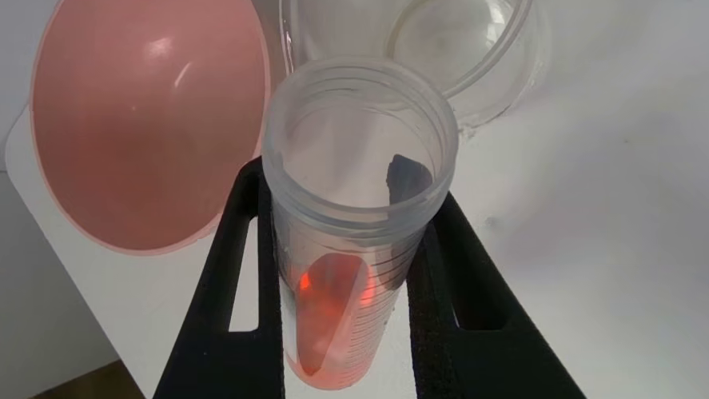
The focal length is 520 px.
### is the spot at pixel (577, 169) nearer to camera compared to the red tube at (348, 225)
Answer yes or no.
No

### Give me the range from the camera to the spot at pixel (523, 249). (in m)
0.253

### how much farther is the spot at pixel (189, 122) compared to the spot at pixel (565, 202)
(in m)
0.059

